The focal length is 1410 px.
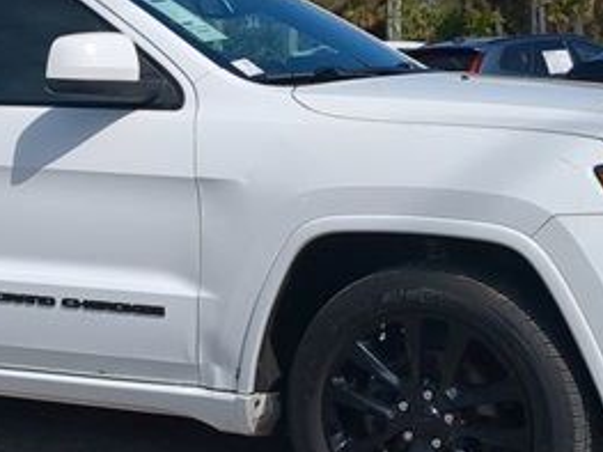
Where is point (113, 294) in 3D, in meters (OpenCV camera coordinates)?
(-0.58, 0.21, 4.33)

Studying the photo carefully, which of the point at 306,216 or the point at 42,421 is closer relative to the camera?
the point at 306,216

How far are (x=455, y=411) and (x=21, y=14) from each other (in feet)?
6.48

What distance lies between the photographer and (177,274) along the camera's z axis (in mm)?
4271

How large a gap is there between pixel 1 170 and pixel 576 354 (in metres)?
1.89

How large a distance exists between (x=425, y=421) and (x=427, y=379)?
0.39 ft

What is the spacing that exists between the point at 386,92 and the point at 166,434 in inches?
74.0

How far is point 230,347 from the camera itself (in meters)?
4.21

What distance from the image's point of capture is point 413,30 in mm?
76698

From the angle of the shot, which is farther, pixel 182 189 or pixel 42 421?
pixel 42 421

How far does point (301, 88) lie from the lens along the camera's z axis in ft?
14.1

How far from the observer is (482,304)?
3.87 metres

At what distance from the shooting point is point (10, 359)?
4.58 meters

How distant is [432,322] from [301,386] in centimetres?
44

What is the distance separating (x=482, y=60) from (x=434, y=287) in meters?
8.91

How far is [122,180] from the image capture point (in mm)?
4308

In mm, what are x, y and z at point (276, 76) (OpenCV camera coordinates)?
(-80, -469, 4431)

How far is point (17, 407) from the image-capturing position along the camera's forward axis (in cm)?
593

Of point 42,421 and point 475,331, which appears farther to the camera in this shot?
point 42,421

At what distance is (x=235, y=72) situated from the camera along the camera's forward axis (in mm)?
4329

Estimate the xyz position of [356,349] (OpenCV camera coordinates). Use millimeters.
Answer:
(156, 355, 4062)
